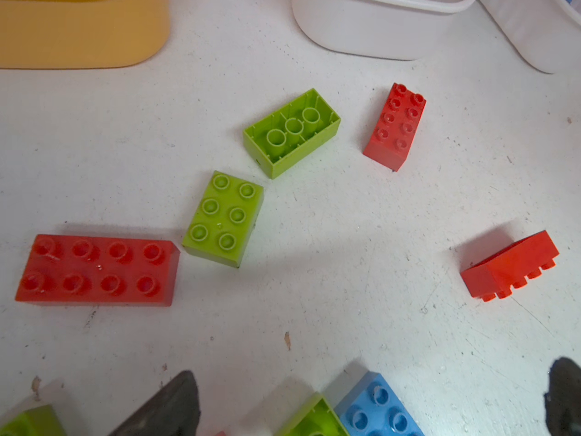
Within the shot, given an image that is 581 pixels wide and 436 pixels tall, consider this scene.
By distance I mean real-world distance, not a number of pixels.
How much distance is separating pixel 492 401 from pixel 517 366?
32 millimetres

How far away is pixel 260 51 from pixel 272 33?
0.02m

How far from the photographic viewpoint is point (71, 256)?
0.600 feet

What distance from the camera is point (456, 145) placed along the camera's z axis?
0.26 meters

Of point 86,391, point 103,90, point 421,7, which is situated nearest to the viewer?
point 86,391

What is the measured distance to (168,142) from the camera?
231mm

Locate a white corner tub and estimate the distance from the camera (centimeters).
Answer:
[572,35], 25.2 centimeters

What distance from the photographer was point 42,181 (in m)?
0.21

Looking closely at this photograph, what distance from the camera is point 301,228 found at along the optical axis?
21.7 centimetres

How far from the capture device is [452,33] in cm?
30.7

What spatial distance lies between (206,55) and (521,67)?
1.072ft

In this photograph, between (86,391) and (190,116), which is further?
(190,116)

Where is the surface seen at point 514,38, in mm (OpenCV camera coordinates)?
(250, -188, 303)

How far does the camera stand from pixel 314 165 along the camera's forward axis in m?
0.23

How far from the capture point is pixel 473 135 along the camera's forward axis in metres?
0.26

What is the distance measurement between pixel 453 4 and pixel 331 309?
0.765 feet

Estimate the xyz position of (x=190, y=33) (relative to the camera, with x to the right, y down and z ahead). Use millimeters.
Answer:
(-77, -138, 266)

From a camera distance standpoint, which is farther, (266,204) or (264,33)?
(264,33)
